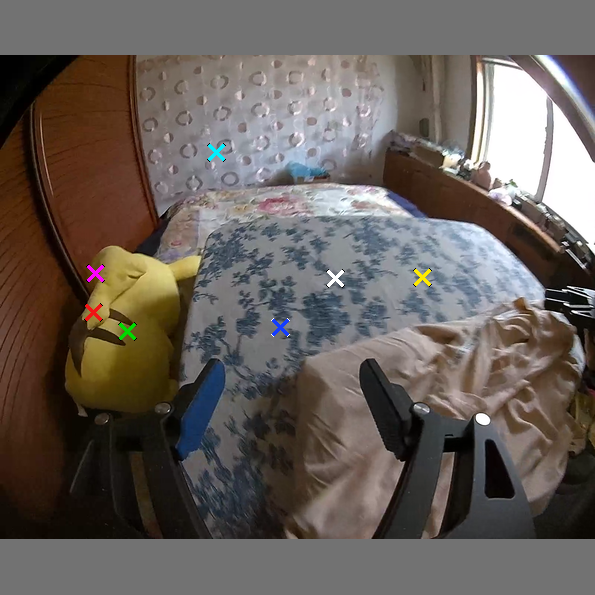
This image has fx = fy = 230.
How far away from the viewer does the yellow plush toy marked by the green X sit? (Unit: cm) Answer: 34.1 centimeters
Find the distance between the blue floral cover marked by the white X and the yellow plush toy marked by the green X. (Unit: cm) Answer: 36.7 centimeters
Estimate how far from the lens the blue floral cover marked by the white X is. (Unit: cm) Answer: 26.4 centimeters
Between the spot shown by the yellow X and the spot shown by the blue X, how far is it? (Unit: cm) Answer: 20.1 centimeters
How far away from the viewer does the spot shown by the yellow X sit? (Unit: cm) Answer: 27.0 centimeters
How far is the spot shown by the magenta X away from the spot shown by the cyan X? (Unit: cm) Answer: 172.3 centimeters
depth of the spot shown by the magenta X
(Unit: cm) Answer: 34.7 centimeters
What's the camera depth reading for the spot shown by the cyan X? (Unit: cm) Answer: 154.9 centimeters
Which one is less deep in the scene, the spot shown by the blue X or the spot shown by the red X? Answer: the spot shown by the blue X
